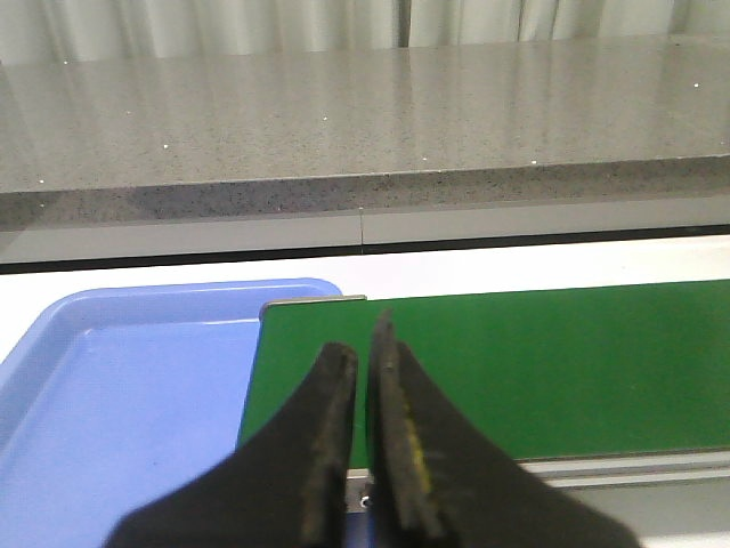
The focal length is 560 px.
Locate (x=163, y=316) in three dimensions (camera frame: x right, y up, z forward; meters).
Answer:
(-0.187, -0.063, 0.518)

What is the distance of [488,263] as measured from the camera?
1.937ft

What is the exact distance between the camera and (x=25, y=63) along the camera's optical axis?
111.3 cm

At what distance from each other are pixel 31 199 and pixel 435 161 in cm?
41.3

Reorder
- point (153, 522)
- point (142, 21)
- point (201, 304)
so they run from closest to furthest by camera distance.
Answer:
point (153, 522) → point (201, 304) → point (142, 21)

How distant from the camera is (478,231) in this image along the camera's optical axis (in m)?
0.611

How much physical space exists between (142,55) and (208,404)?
896 millimetres

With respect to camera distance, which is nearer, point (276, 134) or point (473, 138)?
point (473, 138)

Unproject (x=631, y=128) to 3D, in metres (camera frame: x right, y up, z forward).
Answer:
(0.309, 0.140, 0.657)

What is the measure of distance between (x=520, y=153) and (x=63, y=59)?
3.126ft

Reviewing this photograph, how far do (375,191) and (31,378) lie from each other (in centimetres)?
34.5

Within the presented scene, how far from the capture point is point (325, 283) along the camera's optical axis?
0.510m

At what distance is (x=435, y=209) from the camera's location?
59.3 cm

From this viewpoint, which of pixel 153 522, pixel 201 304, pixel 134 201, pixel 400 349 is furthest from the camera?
pixel 134 201

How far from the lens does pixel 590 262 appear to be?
1.911 feet

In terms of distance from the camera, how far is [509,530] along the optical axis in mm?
61

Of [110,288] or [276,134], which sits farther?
[276,134]

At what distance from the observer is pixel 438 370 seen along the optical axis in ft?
1.170

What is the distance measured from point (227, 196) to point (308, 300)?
20.3cm

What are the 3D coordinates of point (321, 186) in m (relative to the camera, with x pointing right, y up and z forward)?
(-0.046, 0.064, 0.573)

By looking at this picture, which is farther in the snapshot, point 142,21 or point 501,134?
point 142,21

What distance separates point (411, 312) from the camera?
41.0 centimetres

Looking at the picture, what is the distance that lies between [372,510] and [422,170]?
0.480 m
